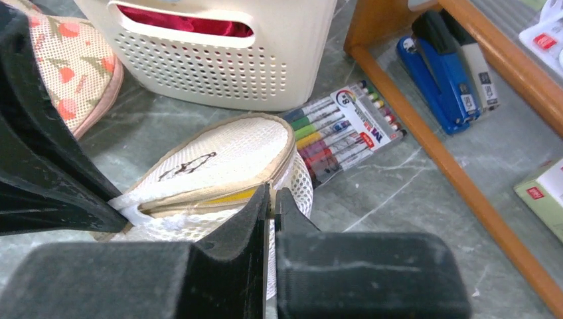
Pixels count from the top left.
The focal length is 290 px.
Relative to the camera, the spot at column 162, row 22 sits at a depth of 0.24 m.
Relative to the camera, the spot at column 494, row 265 sits at a depth of 0.31 m.
Relative to the camera, the spot at column 199, row 124 sits at a depth of 0.36 m.
Relative to the camera, the spot at column 162, row 257 sits at a depth of 0.03 m.
Relative to the camera, the spot at column 116, row 56 sits at a depth of 0.33 m.
Relative to the camera, the spot at column 111, row 56 sits at a depth of 0.32 m.
